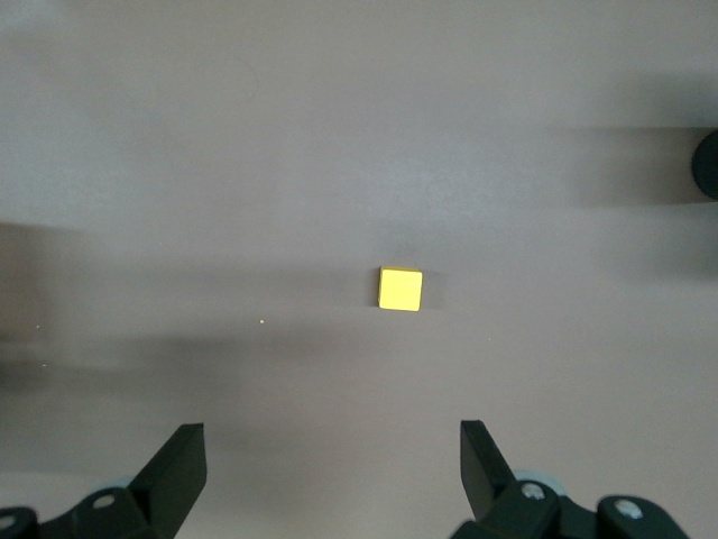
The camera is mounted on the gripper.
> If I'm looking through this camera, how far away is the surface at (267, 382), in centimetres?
60.1
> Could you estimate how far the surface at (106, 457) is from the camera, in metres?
0.616
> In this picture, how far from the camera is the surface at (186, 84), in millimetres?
559
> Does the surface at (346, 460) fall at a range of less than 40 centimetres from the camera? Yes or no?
No.
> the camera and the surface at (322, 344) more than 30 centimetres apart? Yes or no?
Yes.
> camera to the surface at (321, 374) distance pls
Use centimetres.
59.8
